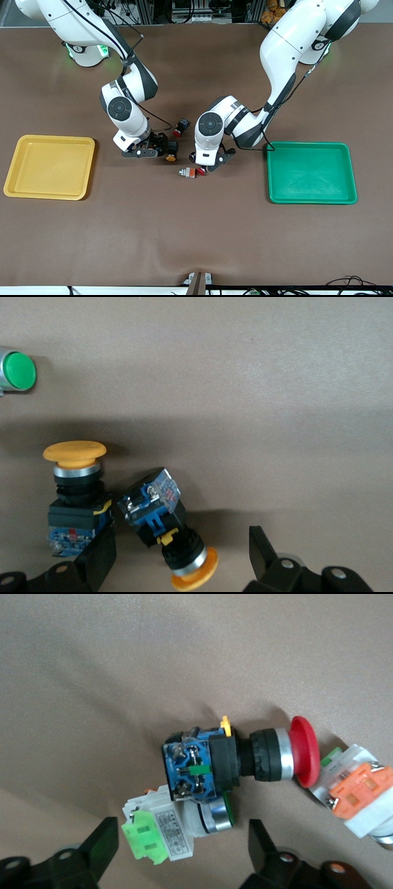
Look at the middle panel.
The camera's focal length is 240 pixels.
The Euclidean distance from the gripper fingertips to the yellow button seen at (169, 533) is 1.7 centimeters.
